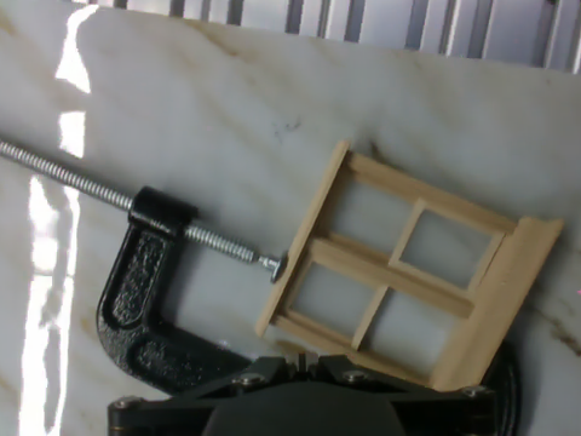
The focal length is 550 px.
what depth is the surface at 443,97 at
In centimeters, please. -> Roughly 35.3cm.
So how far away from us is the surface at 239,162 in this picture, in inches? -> Roughly 15.0in.
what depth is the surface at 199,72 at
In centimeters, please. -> Roughly 37.7cm.
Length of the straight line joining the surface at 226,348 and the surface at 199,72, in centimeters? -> Roughly 19.7cm.
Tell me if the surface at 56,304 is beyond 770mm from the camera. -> Nope.
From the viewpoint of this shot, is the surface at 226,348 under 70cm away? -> Yep.
